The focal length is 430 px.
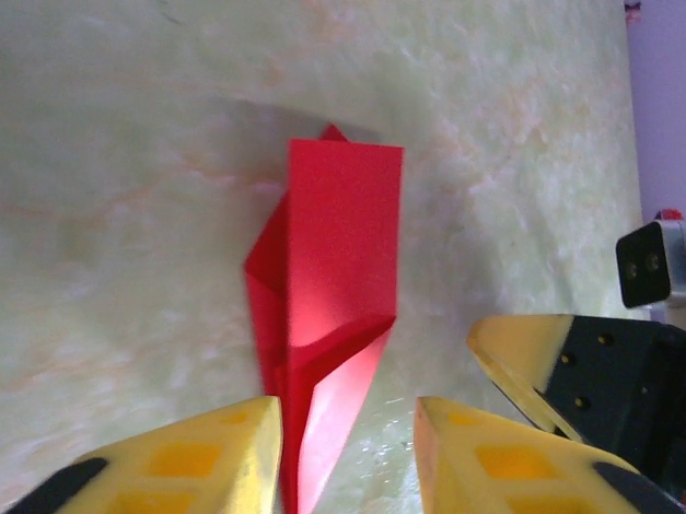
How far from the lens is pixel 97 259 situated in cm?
16.2

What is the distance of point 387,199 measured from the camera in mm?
229

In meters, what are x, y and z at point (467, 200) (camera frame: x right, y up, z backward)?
(0.092, 0.042, -0.319)

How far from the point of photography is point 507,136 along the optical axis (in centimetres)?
35.7

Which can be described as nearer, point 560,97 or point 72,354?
point 72,354

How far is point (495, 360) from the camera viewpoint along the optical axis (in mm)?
194

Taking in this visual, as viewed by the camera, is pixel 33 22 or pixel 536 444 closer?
pixel 536 444

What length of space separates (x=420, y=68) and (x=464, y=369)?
21.2cm

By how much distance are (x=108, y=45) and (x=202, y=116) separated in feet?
0.142

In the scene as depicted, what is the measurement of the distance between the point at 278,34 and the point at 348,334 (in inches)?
6.16

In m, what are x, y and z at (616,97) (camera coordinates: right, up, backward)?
(0.340, 0.198, -0.531)

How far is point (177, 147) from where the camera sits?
0.601ft

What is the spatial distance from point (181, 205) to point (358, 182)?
82mm

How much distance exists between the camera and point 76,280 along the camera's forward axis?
15.8 cm

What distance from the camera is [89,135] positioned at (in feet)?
0.531

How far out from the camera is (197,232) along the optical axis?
188 millimetres

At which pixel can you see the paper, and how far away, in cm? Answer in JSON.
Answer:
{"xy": [341, 241], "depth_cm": 20.5}

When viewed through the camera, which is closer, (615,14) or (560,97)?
(560,97)
